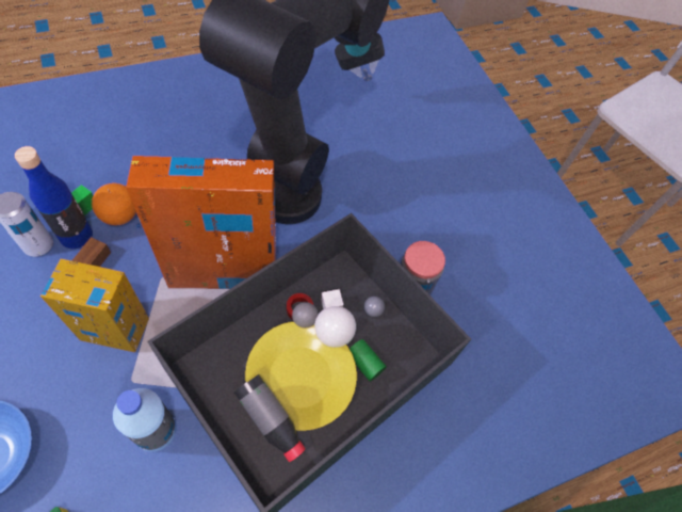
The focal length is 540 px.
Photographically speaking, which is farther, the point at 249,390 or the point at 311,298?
the point at 311,298

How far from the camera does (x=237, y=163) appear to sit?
755mm

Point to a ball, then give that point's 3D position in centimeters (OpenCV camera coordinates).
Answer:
(374, 306), at (6.0, 9.0, 95.4)

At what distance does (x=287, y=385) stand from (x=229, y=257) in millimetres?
230

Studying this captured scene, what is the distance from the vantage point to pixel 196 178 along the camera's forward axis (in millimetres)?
736

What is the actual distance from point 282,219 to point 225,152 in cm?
22.5

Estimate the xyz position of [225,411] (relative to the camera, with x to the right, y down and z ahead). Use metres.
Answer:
(-0.189, 0.253, 0.874)

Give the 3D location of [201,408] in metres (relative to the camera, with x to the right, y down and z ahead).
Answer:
(-0.227, 0.247, 0.873)

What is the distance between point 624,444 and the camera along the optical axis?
2.981 ft

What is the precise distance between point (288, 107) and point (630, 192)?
2.169 meters

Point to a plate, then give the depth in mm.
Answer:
[304, 374], 880 mm

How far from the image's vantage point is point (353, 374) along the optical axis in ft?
2.866

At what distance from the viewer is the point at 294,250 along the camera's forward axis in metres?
0.903

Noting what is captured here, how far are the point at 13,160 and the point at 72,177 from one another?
0.131m

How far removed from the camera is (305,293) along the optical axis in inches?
39.11

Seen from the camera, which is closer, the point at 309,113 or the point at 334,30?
the point at 334,30

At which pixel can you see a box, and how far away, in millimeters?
(206, 218), 788 millimeters

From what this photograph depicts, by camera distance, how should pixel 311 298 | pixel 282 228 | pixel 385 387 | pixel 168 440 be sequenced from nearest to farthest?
pixel 168 440 → pixel 385 387 → pixel 311 298 → pixel 282 228

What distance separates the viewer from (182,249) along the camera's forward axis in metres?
0.861

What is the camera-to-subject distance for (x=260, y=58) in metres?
0.659
